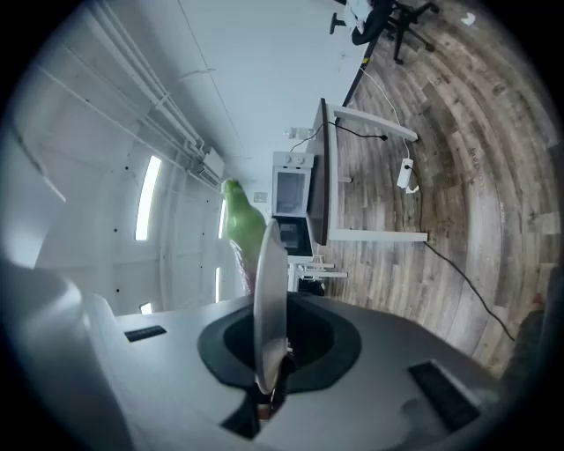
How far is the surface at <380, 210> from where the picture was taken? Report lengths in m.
1.135m
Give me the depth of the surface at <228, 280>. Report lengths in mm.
4633mm
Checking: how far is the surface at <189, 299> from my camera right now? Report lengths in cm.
307.3cm
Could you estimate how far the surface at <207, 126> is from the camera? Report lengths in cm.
231.3cm
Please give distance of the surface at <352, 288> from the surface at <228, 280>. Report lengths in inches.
177.5in
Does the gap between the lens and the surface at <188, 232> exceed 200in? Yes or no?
No
